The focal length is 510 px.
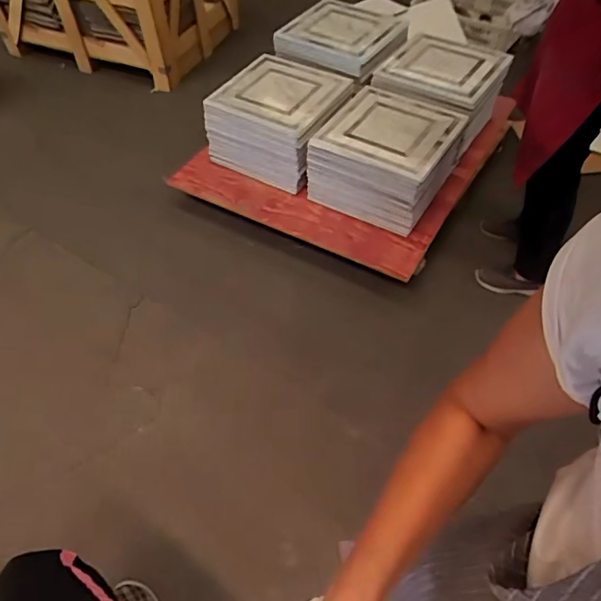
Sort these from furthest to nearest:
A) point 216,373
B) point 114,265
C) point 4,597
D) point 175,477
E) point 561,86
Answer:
point 114,265, point 216,373, point 175,477, point 561,86, point 4,597

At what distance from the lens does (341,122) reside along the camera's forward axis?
63.19 inches

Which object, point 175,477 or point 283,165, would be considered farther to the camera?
point 283,165

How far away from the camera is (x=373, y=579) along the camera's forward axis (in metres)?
0.353

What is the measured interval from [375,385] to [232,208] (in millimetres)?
764

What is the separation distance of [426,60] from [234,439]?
1442mm

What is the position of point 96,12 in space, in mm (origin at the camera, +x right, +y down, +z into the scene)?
(-846, -1193, 2107)

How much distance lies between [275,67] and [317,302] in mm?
826

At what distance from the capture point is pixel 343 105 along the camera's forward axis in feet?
5.356

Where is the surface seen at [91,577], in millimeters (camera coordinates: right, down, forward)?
(-405, 537, 985)

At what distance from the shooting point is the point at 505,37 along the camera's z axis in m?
2.403

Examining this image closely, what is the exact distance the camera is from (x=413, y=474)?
386 mm

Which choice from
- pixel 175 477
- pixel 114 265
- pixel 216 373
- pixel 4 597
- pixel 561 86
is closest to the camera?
pixel 4 597

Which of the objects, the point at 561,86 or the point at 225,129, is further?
the point at 225,129

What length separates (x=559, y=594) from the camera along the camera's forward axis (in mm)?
257

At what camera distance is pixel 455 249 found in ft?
5.762

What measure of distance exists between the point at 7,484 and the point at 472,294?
1.455 metres

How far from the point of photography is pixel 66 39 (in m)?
2.264

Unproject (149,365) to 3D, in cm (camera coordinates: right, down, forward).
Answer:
(-46.1, 19.9, 155.5)

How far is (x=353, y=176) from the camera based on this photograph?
1551 millimetres

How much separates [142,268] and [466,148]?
1.213 meters

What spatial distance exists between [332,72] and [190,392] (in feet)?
3.837

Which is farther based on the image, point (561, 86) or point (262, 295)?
point (262, 295)
